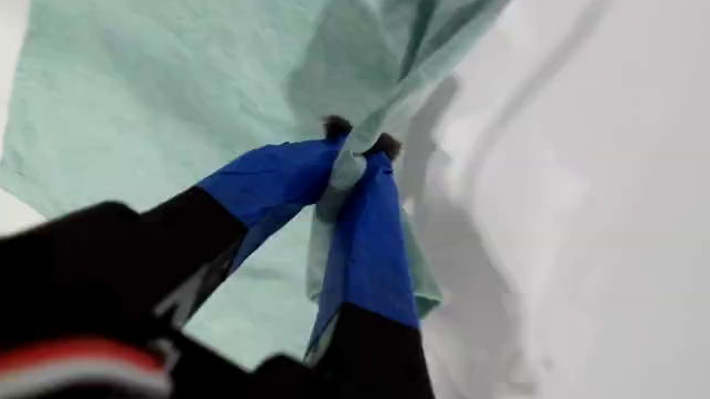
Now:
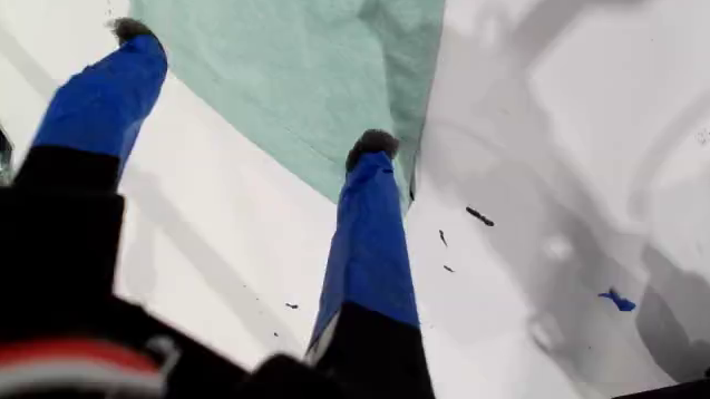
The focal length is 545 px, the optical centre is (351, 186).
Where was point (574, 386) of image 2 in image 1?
out of view
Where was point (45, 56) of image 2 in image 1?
out of view
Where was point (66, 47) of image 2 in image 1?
out of view
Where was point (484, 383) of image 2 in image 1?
out of view
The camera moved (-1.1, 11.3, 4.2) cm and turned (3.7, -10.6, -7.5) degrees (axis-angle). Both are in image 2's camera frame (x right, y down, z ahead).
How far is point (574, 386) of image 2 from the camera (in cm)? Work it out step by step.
Match in image 1: out of view, so can't triangulate
Depth by eye ~ 23.9 cm
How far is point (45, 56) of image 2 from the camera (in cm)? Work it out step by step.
Match in image 1: out of view, so can't triangulate
Depth by eye ~ 46.0 cm
